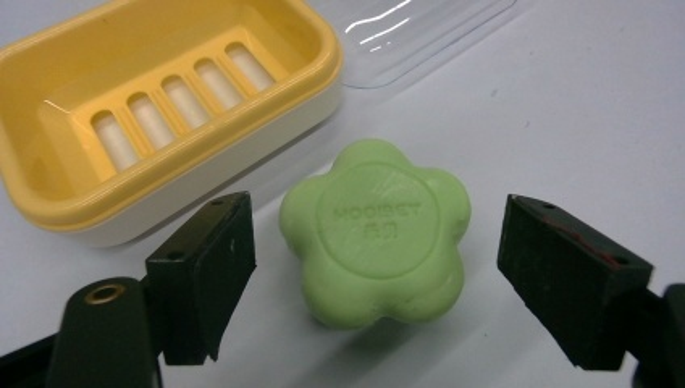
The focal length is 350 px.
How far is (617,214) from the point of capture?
0.662 ft

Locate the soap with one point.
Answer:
(377, 231)

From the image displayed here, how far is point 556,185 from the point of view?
20.9 cm
